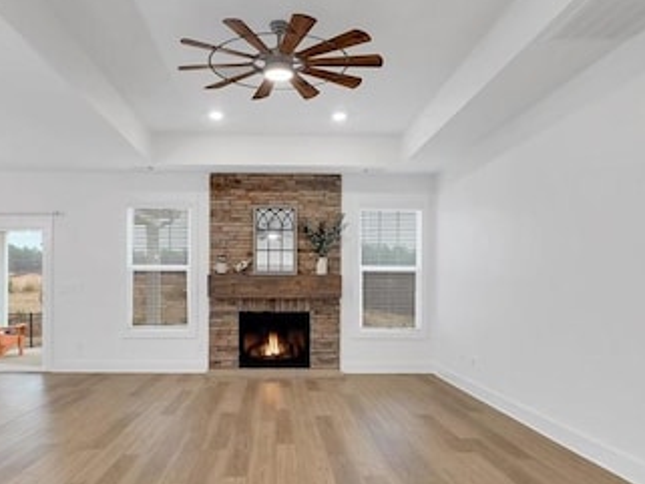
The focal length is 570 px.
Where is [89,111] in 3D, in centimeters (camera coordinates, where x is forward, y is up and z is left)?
(506, 116, 210)

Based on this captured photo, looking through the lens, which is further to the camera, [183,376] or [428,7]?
[183,376]

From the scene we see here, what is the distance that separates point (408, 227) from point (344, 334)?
177 centimetres

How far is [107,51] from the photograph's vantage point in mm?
4709

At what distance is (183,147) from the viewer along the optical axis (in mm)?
7304

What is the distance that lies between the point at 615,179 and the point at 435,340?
4427 millimetres

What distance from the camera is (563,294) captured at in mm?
4470

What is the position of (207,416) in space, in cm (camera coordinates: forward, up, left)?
(504, -160, 106)

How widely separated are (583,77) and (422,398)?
11.3ft

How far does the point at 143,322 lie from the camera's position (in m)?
7.75

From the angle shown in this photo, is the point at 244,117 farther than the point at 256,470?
Yes

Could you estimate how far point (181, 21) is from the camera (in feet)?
13.6

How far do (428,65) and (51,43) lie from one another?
9.93 feet

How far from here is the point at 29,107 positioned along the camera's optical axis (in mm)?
4914

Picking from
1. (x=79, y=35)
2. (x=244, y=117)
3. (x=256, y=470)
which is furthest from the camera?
(x=244, y=117)

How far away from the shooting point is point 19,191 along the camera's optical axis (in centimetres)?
766

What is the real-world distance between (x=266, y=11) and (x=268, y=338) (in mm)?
4950

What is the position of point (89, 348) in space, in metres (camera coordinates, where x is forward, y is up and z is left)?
(7.56, -1.47, 3.23)

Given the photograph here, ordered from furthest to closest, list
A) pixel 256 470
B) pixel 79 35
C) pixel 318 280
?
pixel 318 280, pixel 79 35, pixel 256 470

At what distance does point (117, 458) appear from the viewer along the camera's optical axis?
12.2ft

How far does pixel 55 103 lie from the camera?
15.8 ft

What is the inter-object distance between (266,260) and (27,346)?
3.87 m
